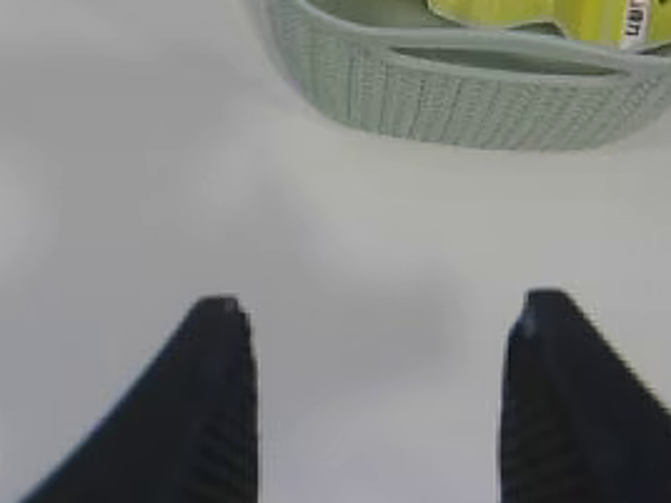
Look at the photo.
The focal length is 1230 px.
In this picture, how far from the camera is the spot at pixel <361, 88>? 14.6 in
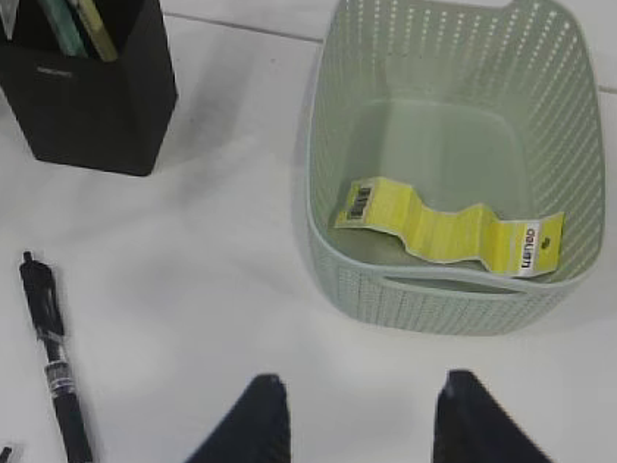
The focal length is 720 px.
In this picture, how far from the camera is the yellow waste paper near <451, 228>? 17.3 in
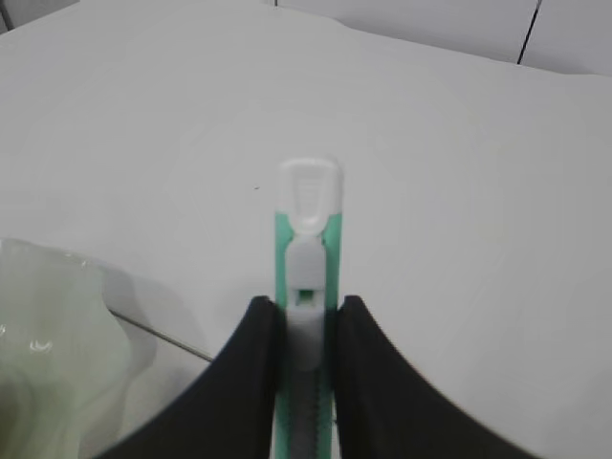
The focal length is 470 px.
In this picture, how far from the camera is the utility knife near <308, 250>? 4.1 in
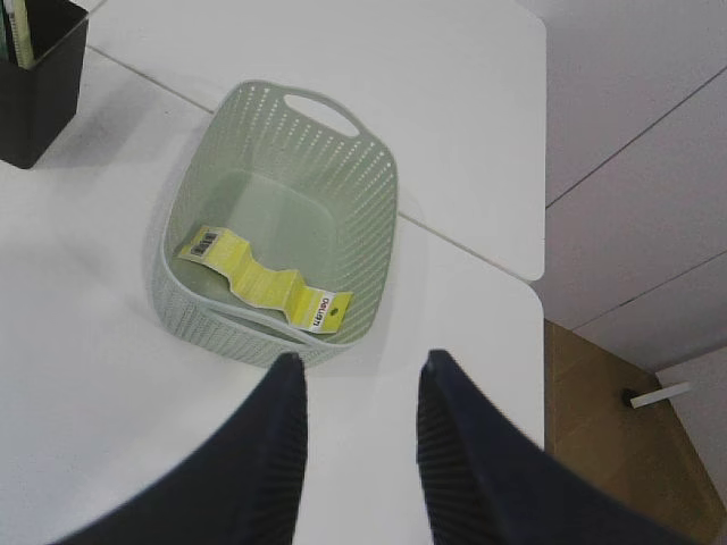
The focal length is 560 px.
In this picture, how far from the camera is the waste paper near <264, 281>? 17.7 in
